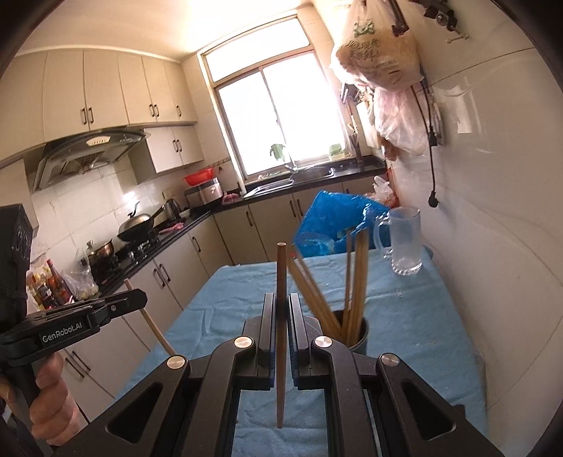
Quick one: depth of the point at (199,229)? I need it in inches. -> 63.9
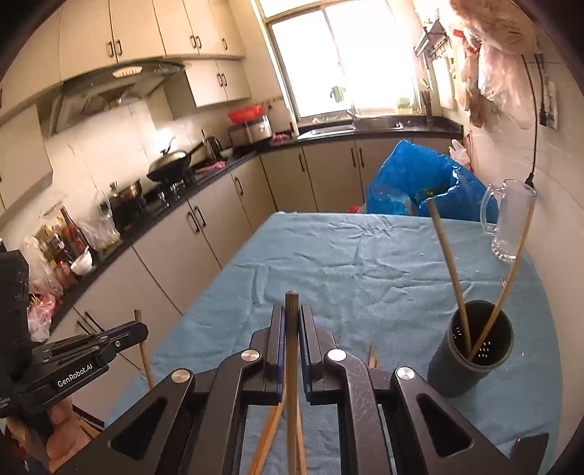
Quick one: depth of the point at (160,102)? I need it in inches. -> 49.1
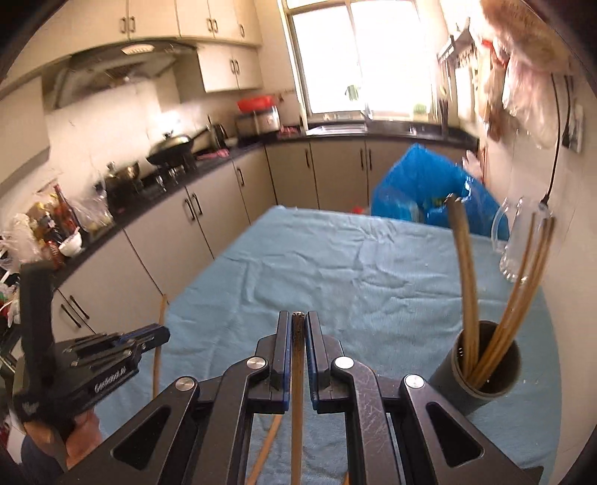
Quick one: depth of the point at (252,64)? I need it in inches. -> 57.8
